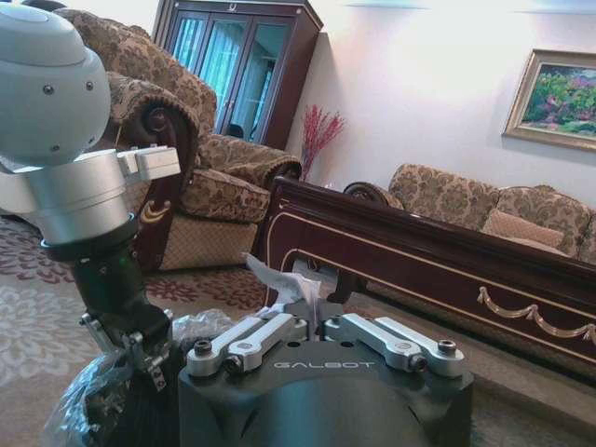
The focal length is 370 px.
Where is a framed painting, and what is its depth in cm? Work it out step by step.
Location: (553, 111)
Opposite edges: (549, 142), (564, 51)
Apparent span = √((564 - 549)² + (142 - 51)²) = 92 px
Actual span ≈ 66.1 cm
Depth = focal length · actual span / apparent span = 370 · 66.1 / 92 = 265.8 cm
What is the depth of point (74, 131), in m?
0.242
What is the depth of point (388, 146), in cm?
313.3
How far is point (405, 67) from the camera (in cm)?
311.4
